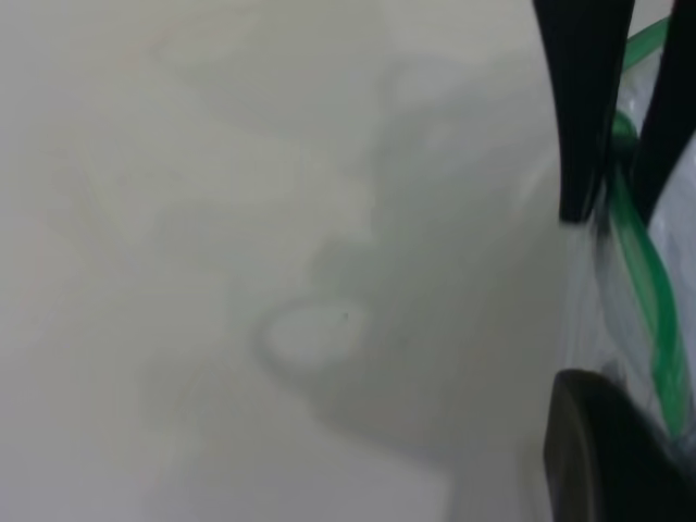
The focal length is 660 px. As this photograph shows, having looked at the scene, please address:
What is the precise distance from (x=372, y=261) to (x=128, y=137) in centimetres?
17.2

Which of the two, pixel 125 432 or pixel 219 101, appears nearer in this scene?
pixel 125 432

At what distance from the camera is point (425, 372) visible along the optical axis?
31.5 cm

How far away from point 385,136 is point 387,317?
11.8cm

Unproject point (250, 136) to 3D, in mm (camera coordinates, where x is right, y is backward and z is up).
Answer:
(-62, -397, 79)

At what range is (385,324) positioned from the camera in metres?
0.329

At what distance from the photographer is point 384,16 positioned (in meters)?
0.443

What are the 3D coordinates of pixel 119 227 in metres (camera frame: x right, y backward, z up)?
(-0.130, -0.369, 0.023)

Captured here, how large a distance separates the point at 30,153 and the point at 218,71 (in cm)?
12.3

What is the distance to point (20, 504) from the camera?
295mm

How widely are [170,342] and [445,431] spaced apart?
141 millimetres

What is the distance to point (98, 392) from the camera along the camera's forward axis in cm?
32.0

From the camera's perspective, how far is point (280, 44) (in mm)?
435

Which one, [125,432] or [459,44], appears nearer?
[125,432]

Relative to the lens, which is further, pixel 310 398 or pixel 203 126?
pixel 203 126

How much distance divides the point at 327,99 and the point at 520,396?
213mm

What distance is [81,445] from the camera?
0.308 meters

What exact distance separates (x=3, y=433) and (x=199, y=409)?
0.091 meters

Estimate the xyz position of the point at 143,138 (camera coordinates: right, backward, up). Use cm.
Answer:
(-12.7, -40.1, 7.8)

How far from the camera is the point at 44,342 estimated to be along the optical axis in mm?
336

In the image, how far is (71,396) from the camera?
320 mm
